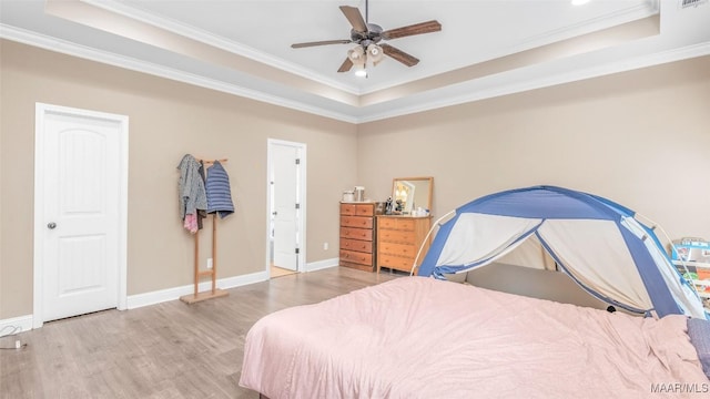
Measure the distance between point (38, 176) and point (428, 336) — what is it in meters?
3.69

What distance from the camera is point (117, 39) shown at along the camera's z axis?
3.16 meters

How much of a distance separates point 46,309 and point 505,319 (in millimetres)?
4023

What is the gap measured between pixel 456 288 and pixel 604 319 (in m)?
0.93

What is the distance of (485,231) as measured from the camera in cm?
319

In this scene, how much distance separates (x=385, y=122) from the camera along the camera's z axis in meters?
5.85

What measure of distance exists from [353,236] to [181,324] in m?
3.03

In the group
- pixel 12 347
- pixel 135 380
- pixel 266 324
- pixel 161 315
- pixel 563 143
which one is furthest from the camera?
pixel 563 143

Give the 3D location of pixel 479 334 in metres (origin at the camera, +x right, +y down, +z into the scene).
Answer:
(0.67, 0.72, 1.79)

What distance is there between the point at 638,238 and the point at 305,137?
4.32 meters

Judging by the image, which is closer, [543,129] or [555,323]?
[555,323]

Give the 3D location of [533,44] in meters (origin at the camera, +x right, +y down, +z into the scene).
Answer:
(1.99, -1.73, 3.74)

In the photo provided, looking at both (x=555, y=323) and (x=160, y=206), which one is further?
(x=160, y=206)

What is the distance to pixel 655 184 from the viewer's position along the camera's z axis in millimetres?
3504

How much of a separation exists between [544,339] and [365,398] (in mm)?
1047

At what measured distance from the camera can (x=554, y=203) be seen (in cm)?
294

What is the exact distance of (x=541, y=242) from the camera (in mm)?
2975

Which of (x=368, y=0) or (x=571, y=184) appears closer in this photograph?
(x=368, y=0)

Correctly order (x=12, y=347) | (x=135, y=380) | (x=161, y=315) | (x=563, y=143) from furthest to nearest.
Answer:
(x=563, y=143) → (x=161, y=315) → (x=12, y=347) → (x=135, y=380)

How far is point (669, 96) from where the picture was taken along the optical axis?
11.3ft

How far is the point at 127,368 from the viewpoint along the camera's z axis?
94.7 inches

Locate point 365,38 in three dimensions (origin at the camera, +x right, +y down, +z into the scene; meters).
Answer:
(0.09, -1.40, 2.90)

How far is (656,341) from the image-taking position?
66.2 inches
